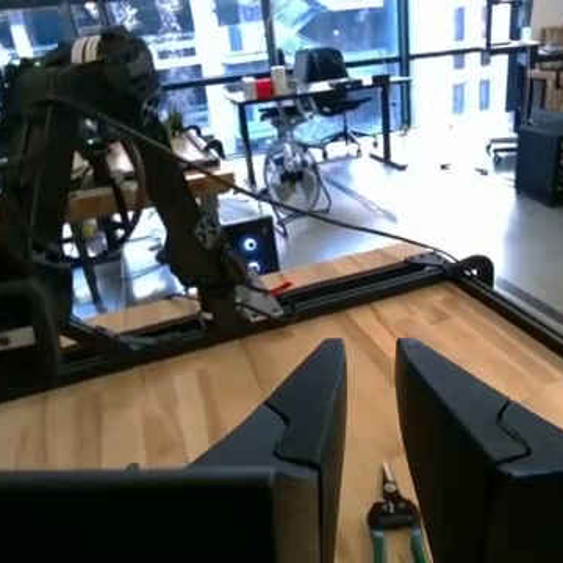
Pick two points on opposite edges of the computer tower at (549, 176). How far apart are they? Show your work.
Physical size ~ 52.0 cm
Opposite edges: (548, 205), (553, 126)
Size in the image = sqrt((553 - 548)**2 + (205 - 126)**2) = 79 px
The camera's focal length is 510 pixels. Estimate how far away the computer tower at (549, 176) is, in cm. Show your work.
Depth = focal length * physical size / size in the image = 510 * 52.0 / 79 = 335.7 cm
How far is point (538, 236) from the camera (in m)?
3.02
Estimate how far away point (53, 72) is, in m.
0.43
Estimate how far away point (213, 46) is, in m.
4.35
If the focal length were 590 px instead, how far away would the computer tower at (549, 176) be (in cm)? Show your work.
Depth = focal length * physical size / size in the image = 590 * 52.0 / 79 = 388.4 cm
